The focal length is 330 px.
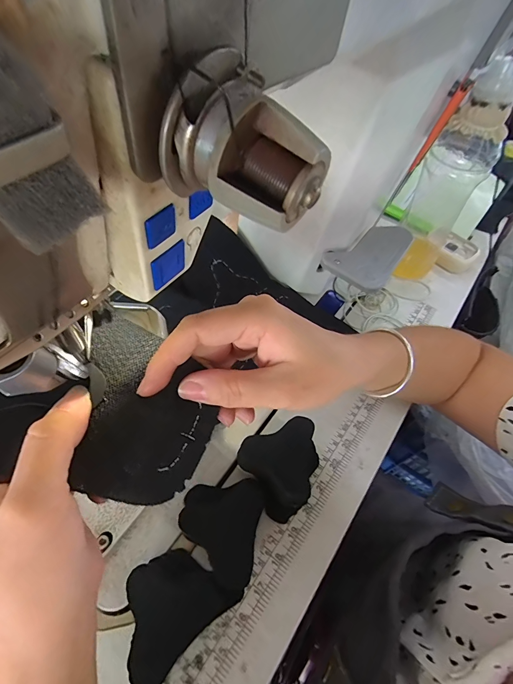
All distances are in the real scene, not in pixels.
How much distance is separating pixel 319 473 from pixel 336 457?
2.5cm

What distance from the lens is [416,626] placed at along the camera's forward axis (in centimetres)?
24.2

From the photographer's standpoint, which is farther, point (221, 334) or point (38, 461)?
point (221, 334)

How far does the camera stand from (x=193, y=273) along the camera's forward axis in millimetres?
384

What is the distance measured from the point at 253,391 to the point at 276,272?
0.283 m

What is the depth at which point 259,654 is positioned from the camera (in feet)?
0.854

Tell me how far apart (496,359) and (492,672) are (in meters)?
0.235

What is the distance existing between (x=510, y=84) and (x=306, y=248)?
0.747 feet

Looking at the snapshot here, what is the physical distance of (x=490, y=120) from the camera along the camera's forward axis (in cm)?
32.4

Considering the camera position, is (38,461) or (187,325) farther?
(187,325)

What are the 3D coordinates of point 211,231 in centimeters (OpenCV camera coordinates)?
(-5.3, -13.1, 39.5)

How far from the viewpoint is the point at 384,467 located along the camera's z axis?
79.1cm

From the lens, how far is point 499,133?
33.7 cm

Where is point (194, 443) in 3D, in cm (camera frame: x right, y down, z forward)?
(-3.3, 5.4, 17.6)

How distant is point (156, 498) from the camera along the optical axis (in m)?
0.160

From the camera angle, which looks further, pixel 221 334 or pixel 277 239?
pixel 277 239

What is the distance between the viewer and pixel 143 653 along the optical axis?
0.237m

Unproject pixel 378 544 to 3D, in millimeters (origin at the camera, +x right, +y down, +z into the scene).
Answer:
(149, 248, 409)

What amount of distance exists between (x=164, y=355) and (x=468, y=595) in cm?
25.7

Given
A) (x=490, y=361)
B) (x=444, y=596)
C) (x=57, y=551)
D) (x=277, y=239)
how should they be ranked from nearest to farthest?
1. (x=57, y=551)
2. (x=444, y=596)
3. (x=490, y=361)
4. (x=277, y=239)

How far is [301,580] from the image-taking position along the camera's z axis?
0.939 ft

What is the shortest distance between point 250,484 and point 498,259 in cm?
68.2

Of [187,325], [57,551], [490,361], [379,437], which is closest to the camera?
[57,551]
